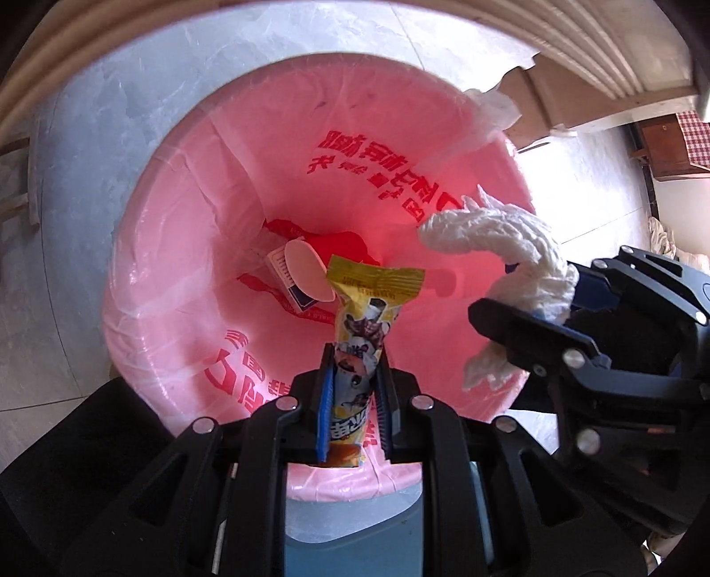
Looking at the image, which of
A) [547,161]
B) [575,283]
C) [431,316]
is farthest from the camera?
[547,161]

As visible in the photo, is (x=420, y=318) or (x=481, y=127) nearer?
(x=481, y=127)

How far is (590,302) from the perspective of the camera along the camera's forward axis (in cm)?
8.7

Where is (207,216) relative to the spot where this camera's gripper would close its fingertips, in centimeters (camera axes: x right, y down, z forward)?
(-9.5, -7.9, 2.3)

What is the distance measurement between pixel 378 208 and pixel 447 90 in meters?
0.165

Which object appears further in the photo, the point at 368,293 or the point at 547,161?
the point at 547,161

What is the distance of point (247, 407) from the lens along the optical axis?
15.2cm

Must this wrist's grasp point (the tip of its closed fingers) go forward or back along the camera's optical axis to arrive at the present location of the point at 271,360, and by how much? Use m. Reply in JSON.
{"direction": "forward", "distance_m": 0.104}

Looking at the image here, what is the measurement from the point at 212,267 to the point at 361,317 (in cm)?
15.7

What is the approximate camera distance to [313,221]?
338mm

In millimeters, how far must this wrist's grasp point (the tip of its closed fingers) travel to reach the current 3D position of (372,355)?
33

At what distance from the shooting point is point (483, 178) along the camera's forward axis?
17.1 centimetres

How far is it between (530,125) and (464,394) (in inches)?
8.83

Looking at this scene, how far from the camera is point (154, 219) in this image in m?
0.093

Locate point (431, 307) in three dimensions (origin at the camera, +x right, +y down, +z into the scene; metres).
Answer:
(0.075, 0.022, 0.263)

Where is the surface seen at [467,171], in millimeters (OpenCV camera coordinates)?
(82, -84, 175)

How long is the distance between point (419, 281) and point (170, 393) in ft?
0.398

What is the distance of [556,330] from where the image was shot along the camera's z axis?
0.072m

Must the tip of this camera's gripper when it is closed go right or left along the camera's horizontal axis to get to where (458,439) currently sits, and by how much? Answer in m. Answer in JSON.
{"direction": "right", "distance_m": 0.027}

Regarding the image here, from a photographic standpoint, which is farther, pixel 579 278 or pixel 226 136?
pixel 226 136

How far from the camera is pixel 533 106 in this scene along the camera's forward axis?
150mm

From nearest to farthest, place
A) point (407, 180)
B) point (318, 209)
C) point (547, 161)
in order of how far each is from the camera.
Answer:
point (407, 180) → point (318, 209) → point (547, 161)

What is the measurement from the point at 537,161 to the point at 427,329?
0.603 meters

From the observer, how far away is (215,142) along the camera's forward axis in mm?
108

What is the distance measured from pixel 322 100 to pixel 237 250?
191 millimetres

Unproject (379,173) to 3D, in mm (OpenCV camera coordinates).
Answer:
(22, -102, 234)

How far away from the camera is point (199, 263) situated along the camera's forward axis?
165mm
